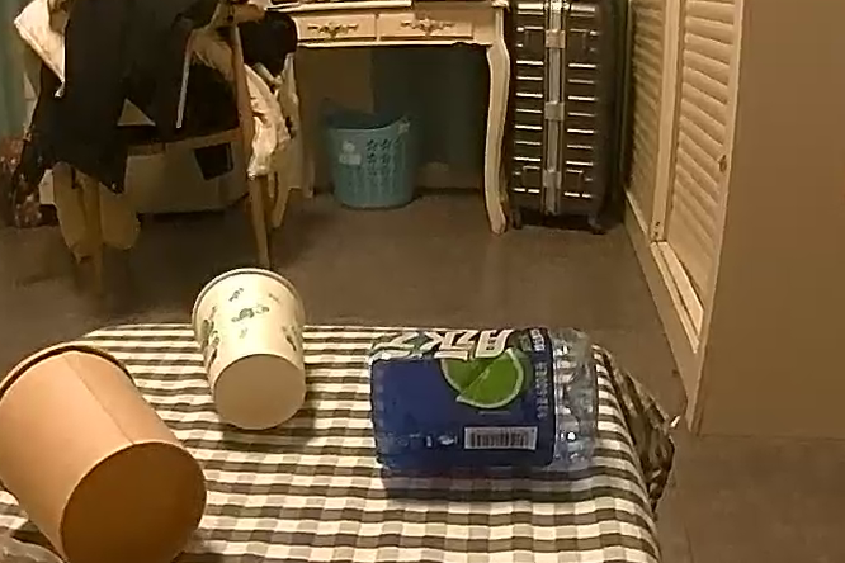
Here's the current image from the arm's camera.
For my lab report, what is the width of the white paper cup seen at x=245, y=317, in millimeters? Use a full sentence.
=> The physical width of the white paper cup seen at x=245, y=317 comes out to 58mm.
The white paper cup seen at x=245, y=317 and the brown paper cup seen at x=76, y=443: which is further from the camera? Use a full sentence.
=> As for the white paper cup seen at x=245, y=317 and the brown paper cup seen at x=76, y=443, the farther away is the white paper cup.
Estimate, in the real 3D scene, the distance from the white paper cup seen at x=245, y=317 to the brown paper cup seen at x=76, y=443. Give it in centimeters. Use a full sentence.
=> Measured in 3D, the distance from the white paper cup seen at x=245, y=317 to the brown paper cup seen at x=76, y=443 is 15.9cm.
